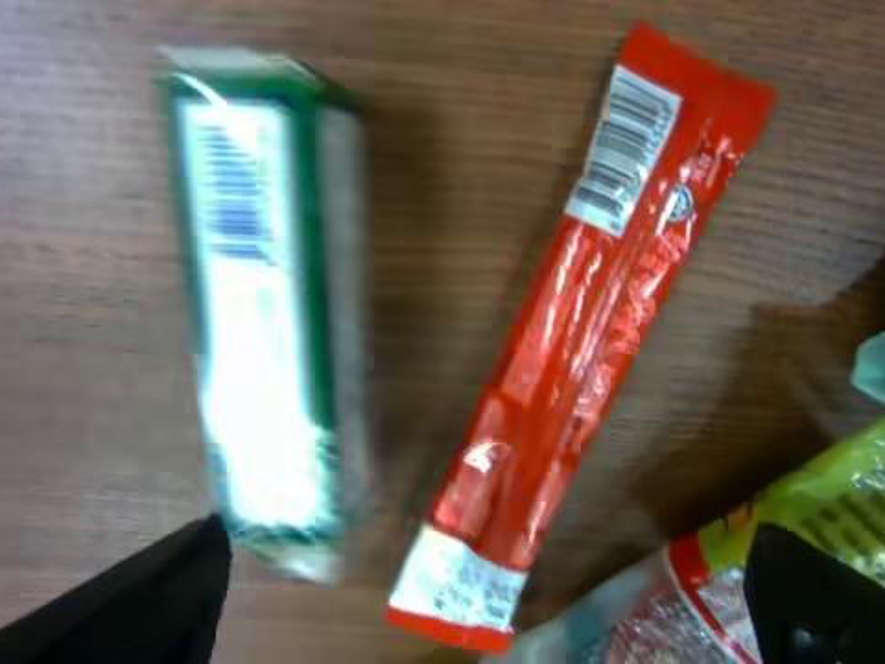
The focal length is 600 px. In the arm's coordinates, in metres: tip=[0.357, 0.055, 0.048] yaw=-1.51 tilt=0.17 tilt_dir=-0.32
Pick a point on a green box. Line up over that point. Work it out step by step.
Green box: pixel (262, 316)
Going straight down, the gripper lands at: (474, 425)
Gap right in the image ≈ -0.039 m
Gap up in the image ≈ 0.032 m
Image right, in the arm's axes = (cos(yaw), sin(yaw)) = (cos(-1.51), sin(-1.51)) = (0.061, -0.998)
Image up, in the arm's axes = (-sin(yaw), cos(yaw)) = (0.998, 0.061)
Move = gap right × image right + gap up × image up = -0.039 × (0.061, -0.998) + 0.032 × (0.998, 0.061) = (0.030, 0.041) m
Goal = tip + move = (0.357, 0.055) + (0.030, 0.041) = (0.387, 0.096) m
Length of the move = √(0.030² + 0.041²) = 0.051 m
Already lined up (within 0.02 m)? 0.051 ≥ 0.02, so no
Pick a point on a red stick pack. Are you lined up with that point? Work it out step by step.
Red stick pack: pixel (585, 351)
Going straight down, the gripper lands at: (474, 425)
Gap right in the image ≈ 0.025 m
Gap up in the image ≈ 0.019 m
Image right, in the arm's axes = (cos(yaw), sin(yaw)) = (cos(-1.51), sin(-1.51)) = (0.061, -0.998)
Image up, in the arm's axes = (-sin(yaw), cos(yaw)) = (0.998, 0.061)
Move = gap right × image right + gap up × image up = 0.025 × (0.061, -0.998) + 0.019 × (0.998, 0.061) = (0.020, -0.024) m
Goal = tip + move = (0.357, 0.055) + (0.020, -0.024) = (0.377, 0.031) m
Length of the move = √(0.020² + (-0.024)²) = 0.031 m
Lined up (within 0.02 m)? 0.031 ≥ 0.02, so no
